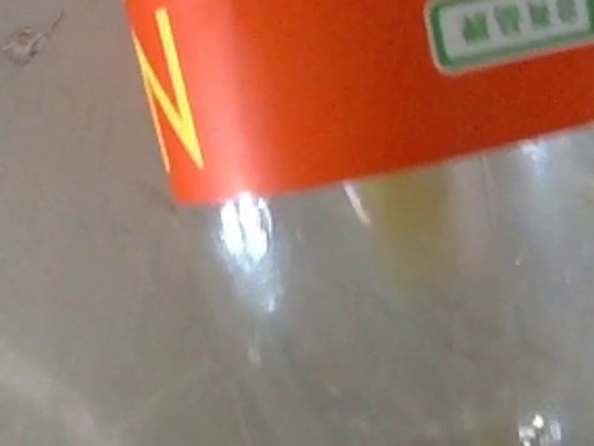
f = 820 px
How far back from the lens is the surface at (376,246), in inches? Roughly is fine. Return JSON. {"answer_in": 3}
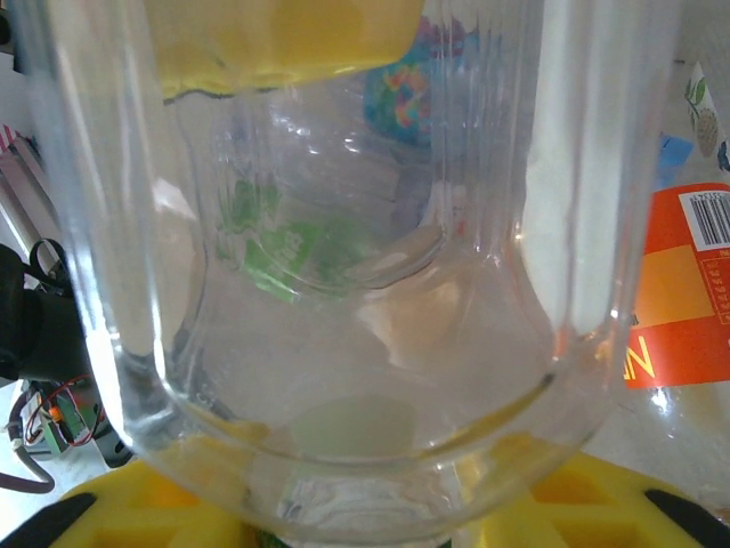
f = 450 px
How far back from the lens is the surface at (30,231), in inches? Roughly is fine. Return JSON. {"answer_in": 18}
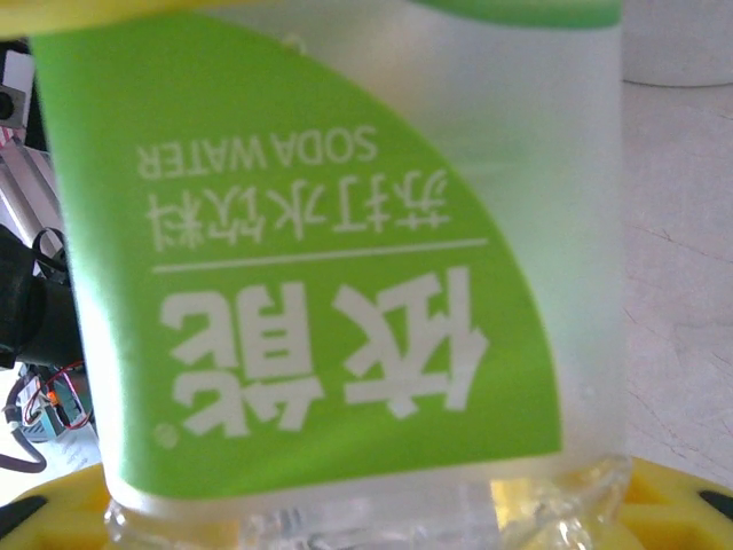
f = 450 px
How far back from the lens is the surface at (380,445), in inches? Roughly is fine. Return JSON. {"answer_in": 2}
